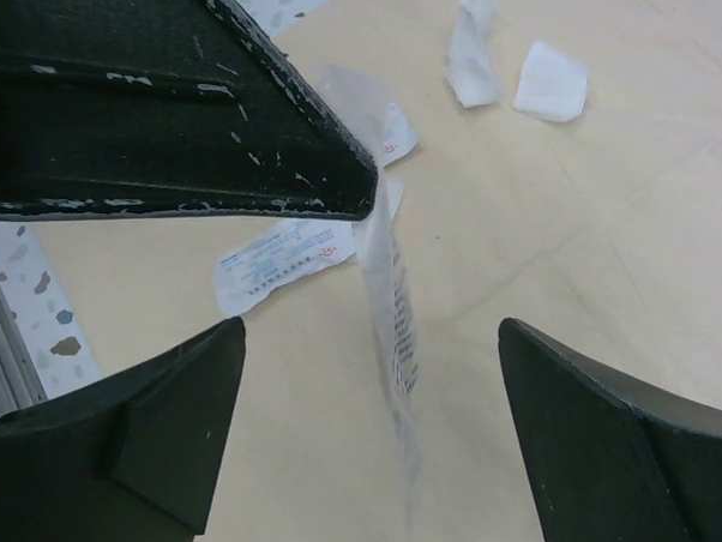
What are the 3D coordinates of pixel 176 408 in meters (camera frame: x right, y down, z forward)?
(-0.039, 0.029, 0.100)

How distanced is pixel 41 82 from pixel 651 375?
0.31 meters

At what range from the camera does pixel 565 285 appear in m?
0.30

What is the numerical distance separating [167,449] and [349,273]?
0.24 metres

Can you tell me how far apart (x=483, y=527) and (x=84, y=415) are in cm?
25.7

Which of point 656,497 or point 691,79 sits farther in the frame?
point 691,79

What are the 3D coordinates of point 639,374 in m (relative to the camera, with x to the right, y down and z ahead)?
(0.166, 0.062, 0.274)

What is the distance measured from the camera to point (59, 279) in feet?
1.28

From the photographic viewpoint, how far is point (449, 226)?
0.33 m

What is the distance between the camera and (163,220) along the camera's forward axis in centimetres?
38.7

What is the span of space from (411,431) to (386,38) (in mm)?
314

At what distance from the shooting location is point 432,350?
306 millimetres

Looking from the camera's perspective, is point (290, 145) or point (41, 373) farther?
point (41, 373)

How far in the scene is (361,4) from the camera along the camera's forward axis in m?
0.42

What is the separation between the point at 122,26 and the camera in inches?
3.25

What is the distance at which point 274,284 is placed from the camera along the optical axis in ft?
1.10
